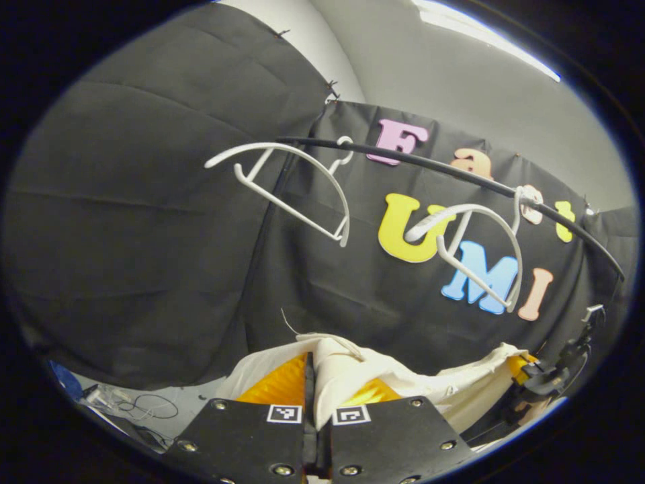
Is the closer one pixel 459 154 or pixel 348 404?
pixel 348 404

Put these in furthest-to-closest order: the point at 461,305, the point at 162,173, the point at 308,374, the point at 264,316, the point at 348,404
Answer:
the point at 264,316
the point at 461,305
the point at 162,173
the point at 308,374
the point at 348,404

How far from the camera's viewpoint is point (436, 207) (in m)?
0.86

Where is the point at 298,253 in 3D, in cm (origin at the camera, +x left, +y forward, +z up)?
(11.0, 98.3, -6.2)

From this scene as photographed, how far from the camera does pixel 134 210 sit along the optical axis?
1.445ft

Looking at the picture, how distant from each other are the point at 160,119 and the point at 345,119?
3.114ft

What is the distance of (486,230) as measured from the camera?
766 millimetres

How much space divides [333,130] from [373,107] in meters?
0.29

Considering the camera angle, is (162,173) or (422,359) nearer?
(162,173)

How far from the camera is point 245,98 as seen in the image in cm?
62.3

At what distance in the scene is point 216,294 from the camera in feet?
2.78

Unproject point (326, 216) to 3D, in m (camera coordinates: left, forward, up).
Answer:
(-0.020, 0.979, 0.131)

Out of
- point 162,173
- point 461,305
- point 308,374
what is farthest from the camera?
point 461,305

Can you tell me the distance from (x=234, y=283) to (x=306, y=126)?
3.217 ft

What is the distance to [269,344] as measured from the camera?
0.99 m

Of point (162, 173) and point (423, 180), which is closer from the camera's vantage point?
point (162, 173)

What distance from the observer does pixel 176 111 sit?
41.9cm

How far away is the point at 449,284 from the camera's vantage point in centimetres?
79.9

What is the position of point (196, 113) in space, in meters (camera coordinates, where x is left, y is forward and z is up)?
(0.404, 0.488, 0.477)

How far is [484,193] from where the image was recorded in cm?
78.8

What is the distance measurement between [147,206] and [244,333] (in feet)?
3.03

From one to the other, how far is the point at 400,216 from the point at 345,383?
0.91m

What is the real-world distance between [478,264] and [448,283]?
17.2cm
